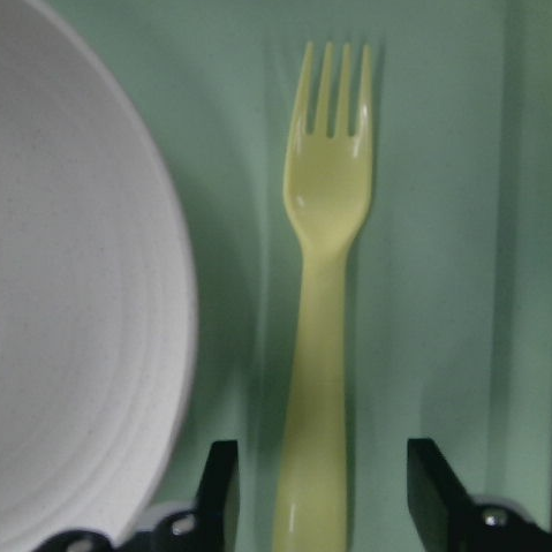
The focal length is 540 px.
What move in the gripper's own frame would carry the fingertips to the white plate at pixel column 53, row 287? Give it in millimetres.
Left 81 millimeters; up 54 millimeters; forward 5 millimeters

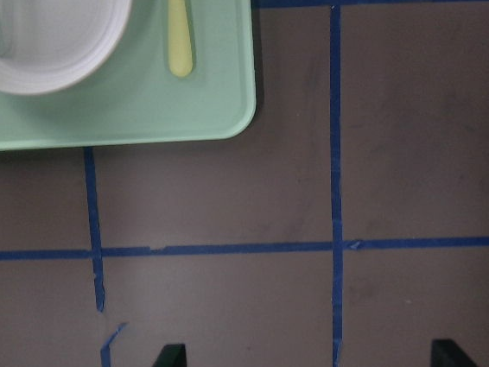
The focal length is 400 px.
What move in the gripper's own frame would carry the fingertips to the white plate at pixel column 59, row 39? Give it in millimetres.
Left 219 millimeters; up 192 millimeters; forward 235 millimeters

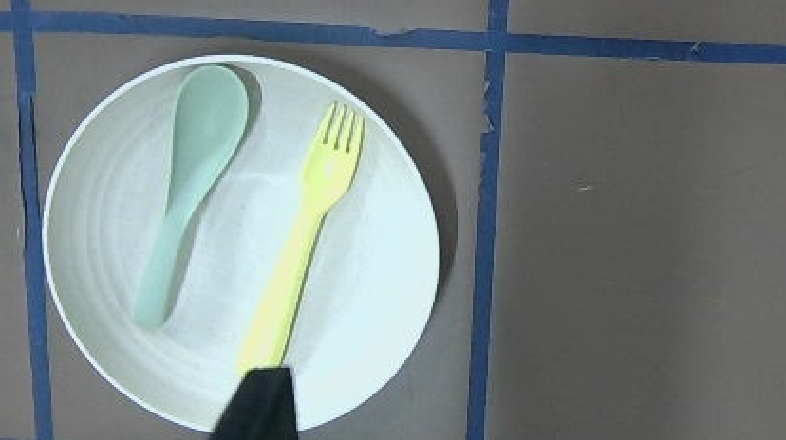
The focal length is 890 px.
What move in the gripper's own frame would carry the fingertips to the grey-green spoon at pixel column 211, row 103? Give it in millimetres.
Left 159 millimeters; up 15 millimeters; forward 288 millimeters

